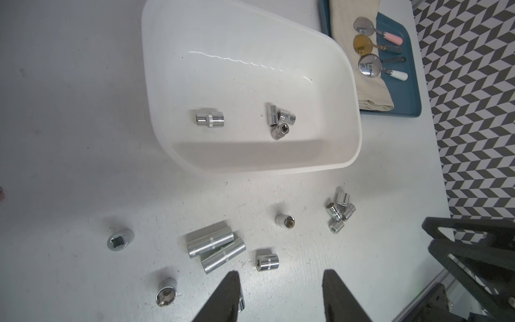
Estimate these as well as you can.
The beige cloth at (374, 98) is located 369 mm from the end effector's fingertips.
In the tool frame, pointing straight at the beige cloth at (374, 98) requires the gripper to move up.
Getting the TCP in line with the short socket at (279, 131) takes 17 mm to the right and 17 mm up.
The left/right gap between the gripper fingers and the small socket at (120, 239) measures 129 mm to the left.
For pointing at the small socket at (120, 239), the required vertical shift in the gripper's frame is down.
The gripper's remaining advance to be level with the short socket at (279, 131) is 186 mm.
